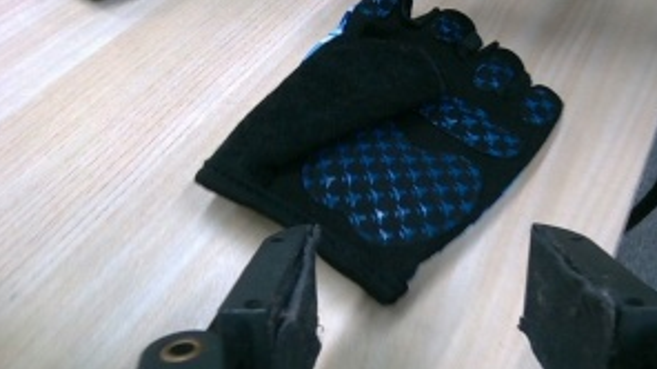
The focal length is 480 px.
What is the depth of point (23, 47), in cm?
16.7
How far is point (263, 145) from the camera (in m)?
0.14
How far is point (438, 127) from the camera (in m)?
0.16
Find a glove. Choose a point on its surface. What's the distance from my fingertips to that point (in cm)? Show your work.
Where the fingertips would meet: at (427, 259), depth ≈ 11.4 cm
Glove: at (387, 143), depth ≈ 15.5 cm
Ahead = object depth - fingertip depth = 15.5 - 11.4 = 4.1 cm
Right of the fingertips ≈ -0.9 cm
Down from the fingertips ≈ -3.4 cm
Distance = √(ahead² + right² + down²) = √(4.1² + (-0.9)² + (-3.4)²) = 5.4 cm
